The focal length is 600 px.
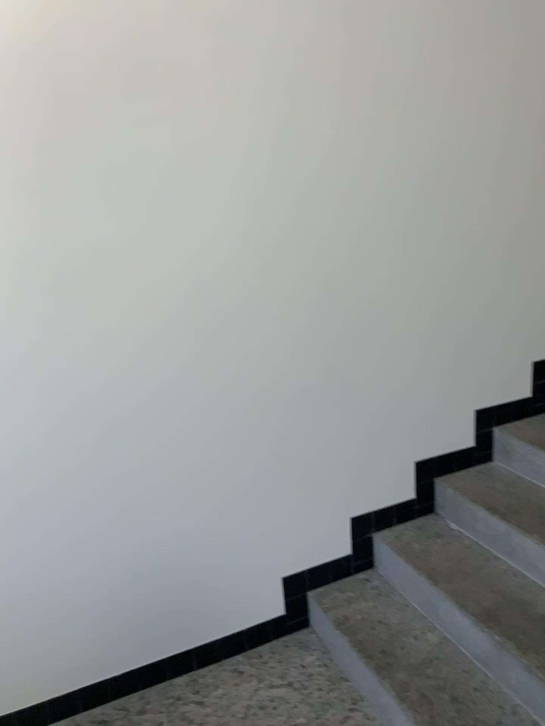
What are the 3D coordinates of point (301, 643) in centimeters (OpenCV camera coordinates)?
(11, 106, 221)

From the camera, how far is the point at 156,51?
1.66m

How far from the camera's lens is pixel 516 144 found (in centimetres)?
226

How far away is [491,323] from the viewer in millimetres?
2393

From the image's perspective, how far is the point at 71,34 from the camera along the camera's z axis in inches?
61.9

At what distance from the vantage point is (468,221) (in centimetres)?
224

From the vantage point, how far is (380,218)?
2080 mm

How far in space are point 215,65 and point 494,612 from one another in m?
1.83

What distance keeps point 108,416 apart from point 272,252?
2.38ft

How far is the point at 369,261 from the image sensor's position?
6.88 ft

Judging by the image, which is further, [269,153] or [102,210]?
[269,153]

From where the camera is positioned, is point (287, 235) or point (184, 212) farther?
point (287, 235)

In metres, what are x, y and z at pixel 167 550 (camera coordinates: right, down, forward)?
(-0.35, 0.65, 2.01)

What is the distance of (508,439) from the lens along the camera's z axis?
95.8 inches

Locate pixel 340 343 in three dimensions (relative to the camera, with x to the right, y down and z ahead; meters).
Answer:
(0.24, -0.04, 2.12)

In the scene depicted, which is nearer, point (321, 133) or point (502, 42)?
point (321, 133)

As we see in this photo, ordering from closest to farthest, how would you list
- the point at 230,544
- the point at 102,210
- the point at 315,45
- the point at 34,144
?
the point at 34,144
the point at 102,210
the point at 315,45
the point at 230,544

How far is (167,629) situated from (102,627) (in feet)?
0.75

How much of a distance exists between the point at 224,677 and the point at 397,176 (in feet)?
6.00

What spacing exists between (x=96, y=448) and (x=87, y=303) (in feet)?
1.45

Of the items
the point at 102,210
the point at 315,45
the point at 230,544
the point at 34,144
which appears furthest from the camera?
the point at 230,544

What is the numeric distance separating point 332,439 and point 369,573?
22.5 inches

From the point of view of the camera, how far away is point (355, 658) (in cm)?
198
